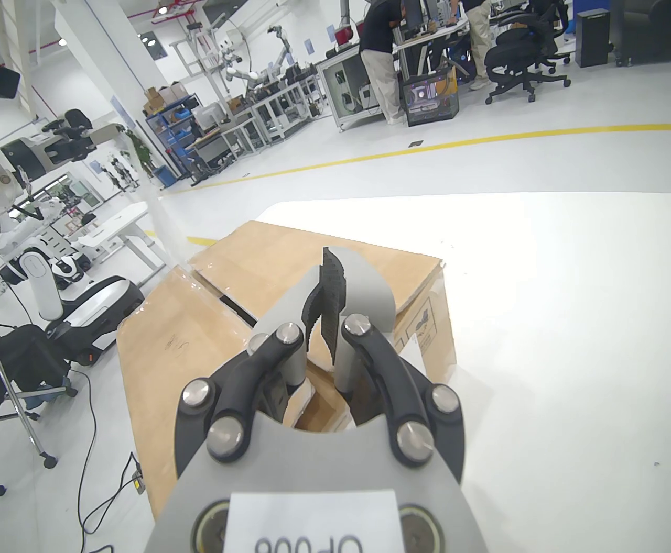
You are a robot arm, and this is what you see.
Question: What distance is pixel (104, 71) from the camera at?
Answer: About 4.54 m.

Question: Work out how far pixel (435, 422) is from the camera's viewpoint.
Answer: Close to 0.07 m.

Question: If I'm looking through this camera, how far away is the white label at pixel (413, 349)?
Answer: Estimated at 0.18 m.

Question: Could you estimate how far pixel (381, 356) is from the camera?
Answer: I'd estimate 0.08 m.

Question: How far off is pixel (249, 121) from whoever took this picture?
Answer: 4.74 m or so.

